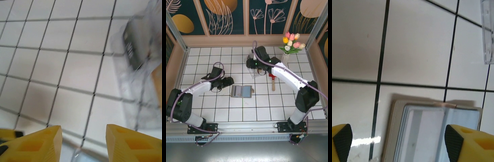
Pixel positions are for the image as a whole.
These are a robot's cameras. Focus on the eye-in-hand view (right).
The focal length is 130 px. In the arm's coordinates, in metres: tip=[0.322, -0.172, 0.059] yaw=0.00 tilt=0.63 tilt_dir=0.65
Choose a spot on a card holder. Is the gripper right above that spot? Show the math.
Card holder: at (434, 131)
Going straight down, the gripper lands at: (373, 111)
Error right in the image ≈ 0.076 m
Error up in the image ≈ -0.036 m
Image right, in the arm's axes = (cos(yaw), sin(yaw)) = (cos(0.00), sin(0.00)) = (1.000, 0.000)
Image up, in the arm's axes = (-sin(yaw), cos(yaw)) = (0.000, 1.000)
Move = error right * image right + error up * image up = 0.076 * (1.000, 0.000) + (-0.036) * (0.000, 1.000) = (0.076, -0.036) m
New position = tip + move = (0.322, -0.172) + (0.076, -0.036) = (0.398, -0.208) m
Length of the move = sqrt(0.076^2 + (-0.036)^2) = 0.084 m
Lined up (within 0.02 m)? 0.084 >= 0.02, so no
